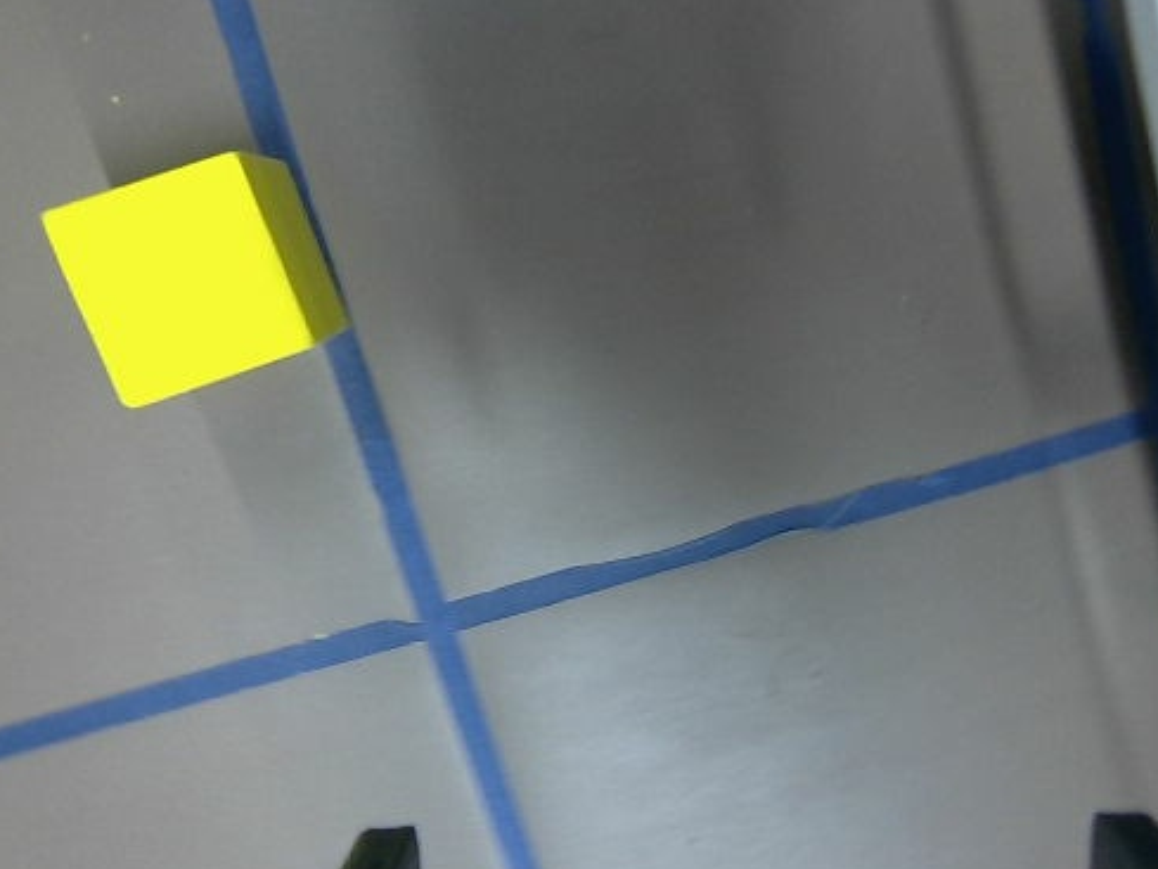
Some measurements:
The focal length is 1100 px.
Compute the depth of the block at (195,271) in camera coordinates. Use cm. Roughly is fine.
27cm
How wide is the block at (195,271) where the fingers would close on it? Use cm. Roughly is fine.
6cm
